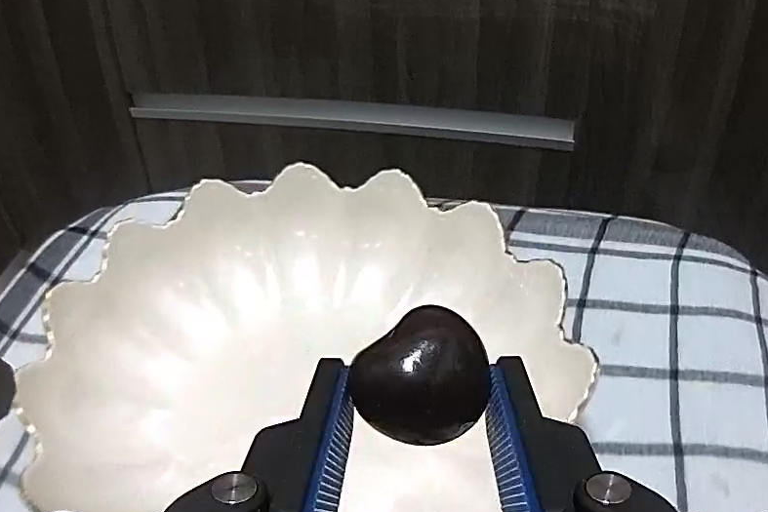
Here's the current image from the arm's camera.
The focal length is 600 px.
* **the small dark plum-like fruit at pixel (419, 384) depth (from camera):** 11.2 centimetres.
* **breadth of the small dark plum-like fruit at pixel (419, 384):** 2.8 centimetres.
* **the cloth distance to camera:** 30.7 centimetres.
